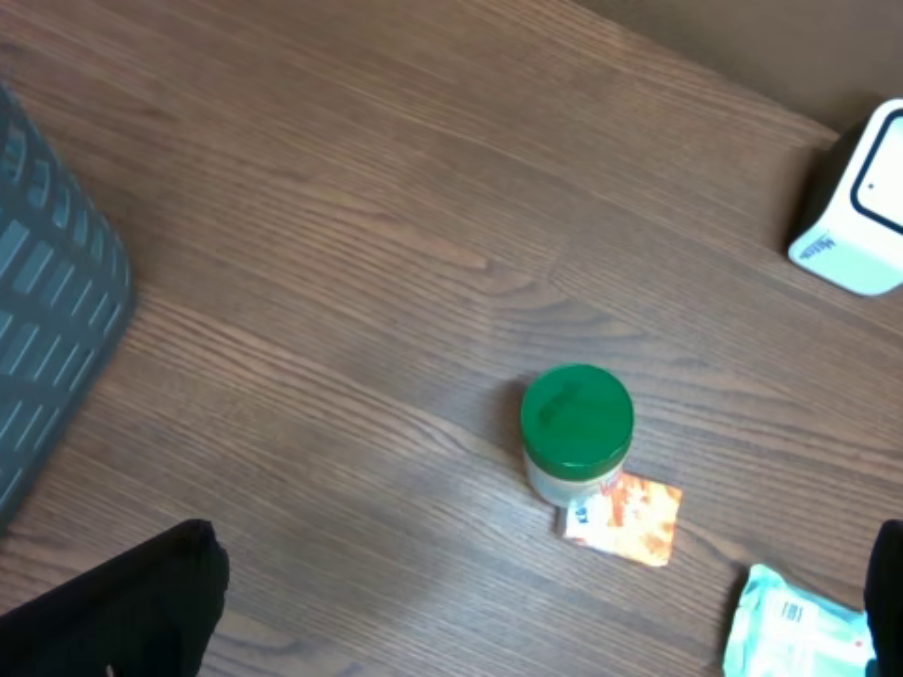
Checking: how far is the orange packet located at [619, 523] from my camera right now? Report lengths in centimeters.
40.4 cm, roughly.
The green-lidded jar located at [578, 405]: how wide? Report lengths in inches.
About 2.4 in.
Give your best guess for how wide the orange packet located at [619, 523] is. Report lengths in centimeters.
I'd say 7.0 cm.
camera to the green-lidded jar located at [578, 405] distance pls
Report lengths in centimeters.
35.5 cm.
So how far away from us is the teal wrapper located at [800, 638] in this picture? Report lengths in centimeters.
I'd estimate 43.1 cm.
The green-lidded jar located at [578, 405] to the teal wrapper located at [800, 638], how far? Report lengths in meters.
I get 0.253 m.
